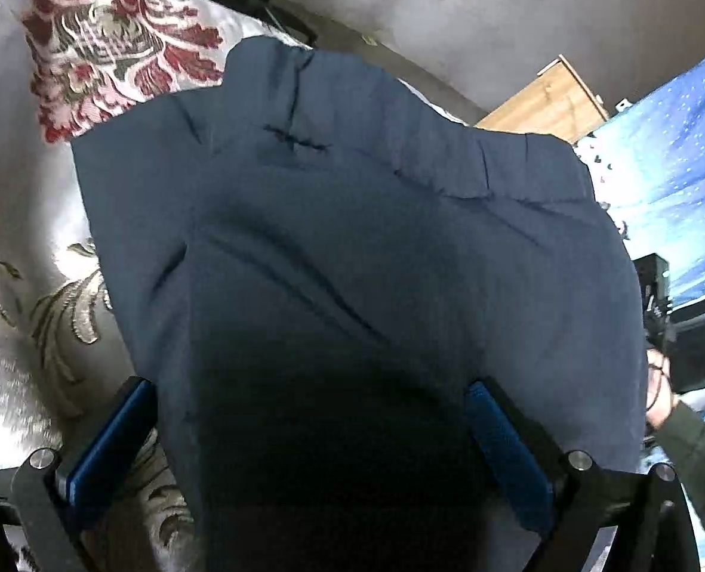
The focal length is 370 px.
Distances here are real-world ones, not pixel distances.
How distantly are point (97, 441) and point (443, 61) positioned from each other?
2367mm

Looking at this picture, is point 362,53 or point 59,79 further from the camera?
point 362,53

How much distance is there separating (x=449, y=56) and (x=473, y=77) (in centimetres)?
28.9

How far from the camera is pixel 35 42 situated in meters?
0.091

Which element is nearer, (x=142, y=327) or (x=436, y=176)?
(x=142, y=327)

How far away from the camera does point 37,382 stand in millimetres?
72

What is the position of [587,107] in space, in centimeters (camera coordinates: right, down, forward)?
(95.1, -67.5, 108.7)

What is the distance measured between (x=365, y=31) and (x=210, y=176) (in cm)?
193.0

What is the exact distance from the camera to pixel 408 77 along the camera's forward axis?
1.656 m

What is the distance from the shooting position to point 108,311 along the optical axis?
0.394 feet

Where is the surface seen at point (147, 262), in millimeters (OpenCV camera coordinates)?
(-70, -8, 112)

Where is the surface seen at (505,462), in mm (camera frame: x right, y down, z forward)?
(40, 45, 80)

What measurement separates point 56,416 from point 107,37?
0.690ft

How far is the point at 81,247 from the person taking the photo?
11.8cm

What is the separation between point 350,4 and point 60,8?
5.771 feet

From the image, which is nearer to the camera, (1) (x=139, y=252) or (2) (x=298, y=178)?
(1) (x=139, y=252)

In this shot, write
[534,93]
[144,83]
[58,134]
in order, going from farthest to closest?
[534,93]
[144,83]
[58,134]

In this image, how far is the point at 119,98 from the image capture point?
0.149 metres

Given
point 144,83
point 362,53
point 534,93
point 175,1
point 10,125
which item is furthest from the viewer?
point 362,53

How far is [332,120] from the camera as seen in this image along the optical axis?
16.1 cm

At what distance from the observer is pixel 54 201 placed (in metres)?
0.105

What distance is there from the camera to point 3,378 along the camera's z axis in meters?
0.060

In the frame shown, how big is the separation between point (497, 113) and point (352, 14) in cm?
86.2
